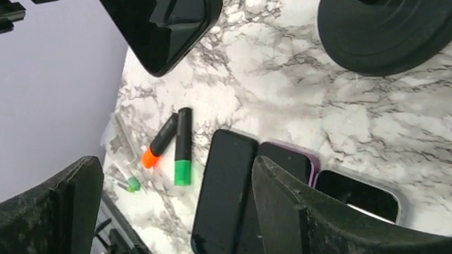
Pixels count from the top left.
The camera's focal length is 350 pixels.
Is a 50 mm forward movement of the gripper going to undershoot the black phone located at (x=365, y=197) with the fingertips?
[a] No
[b] Yes
a

Relative to the phone stand located at (x=395, y=4), is the black phone up or down in the image?
[a] up
[b] down
b

Right or left? Which way must the black phone be moved for it to appear horizontally centred in the photo?
[a] right
[b] left
b

Which side should the gripper move toward to decrease its distance from the phone stand located at (x=395, y=4)?
[a] left
[b] right
b

